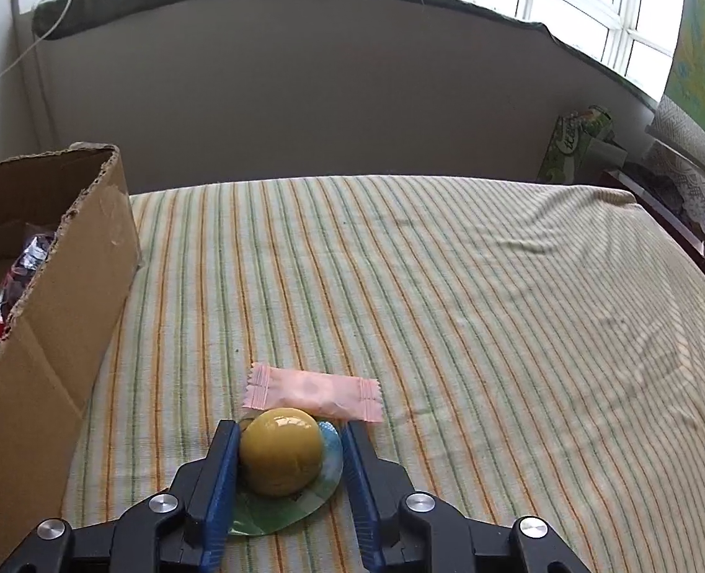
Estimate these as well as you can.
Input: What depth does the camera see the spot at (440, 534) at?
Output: The spot at (440, 534) sits about 6.5cm away.
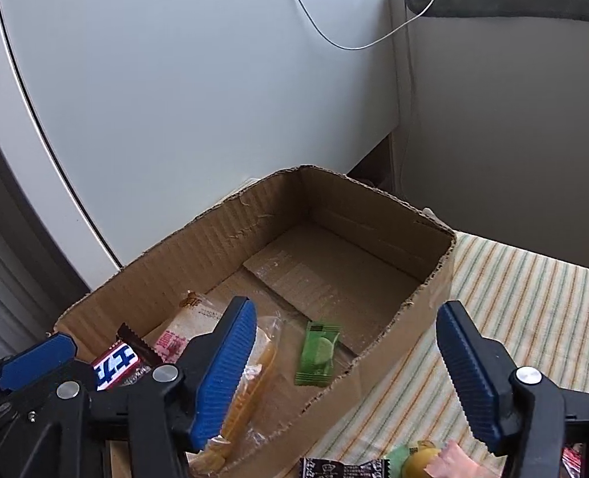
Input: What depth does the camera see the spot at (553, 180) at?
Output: The spot at (553, 180) sits about 54.3cm away.
